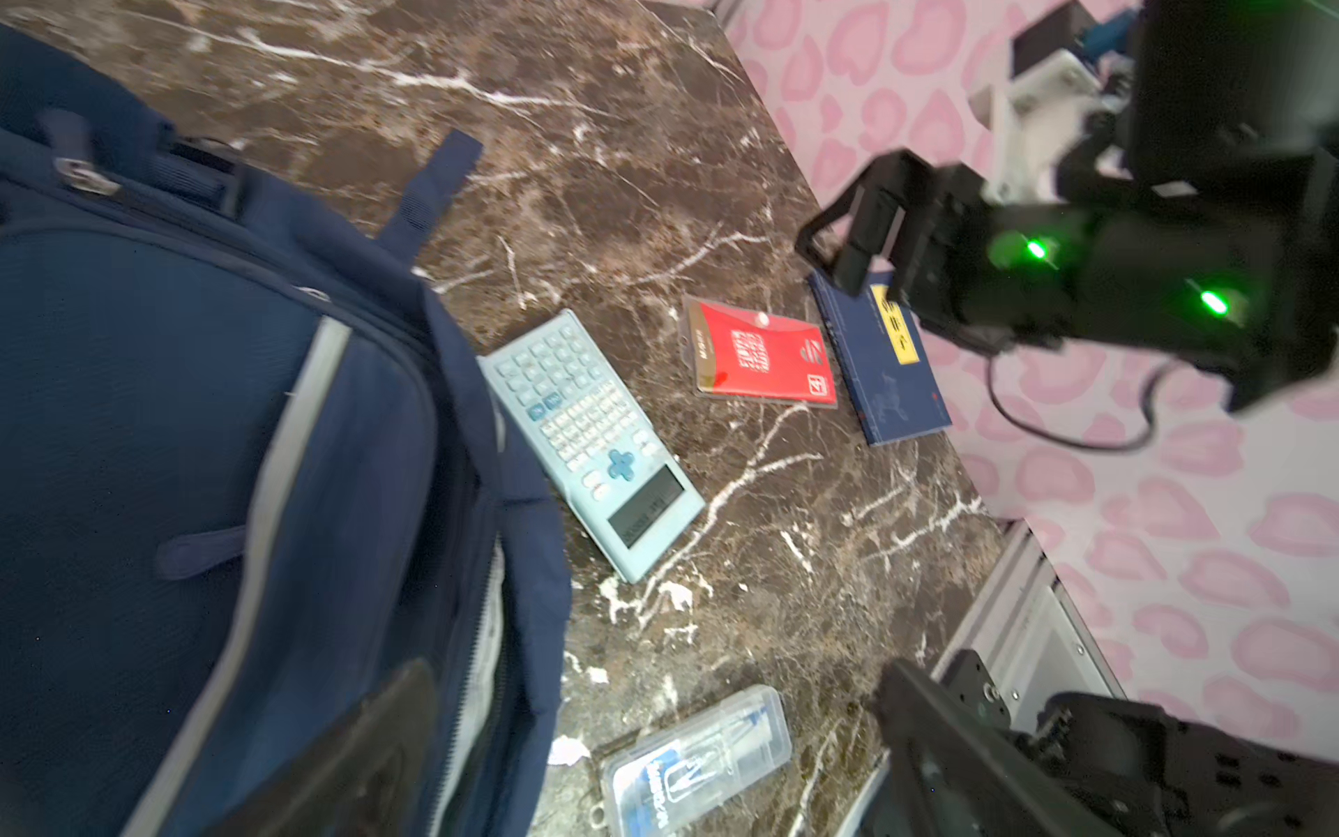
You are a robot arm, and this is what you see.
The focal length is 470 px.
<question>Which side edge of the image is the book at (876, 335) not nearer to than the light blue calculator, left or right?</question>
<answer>left</answer>
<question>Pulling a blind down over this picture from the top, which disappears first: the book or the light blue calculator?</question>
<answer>the book</answer>
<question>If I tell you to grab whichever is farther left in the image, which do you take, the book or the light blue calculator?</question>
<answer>the light blue calculator</answer>
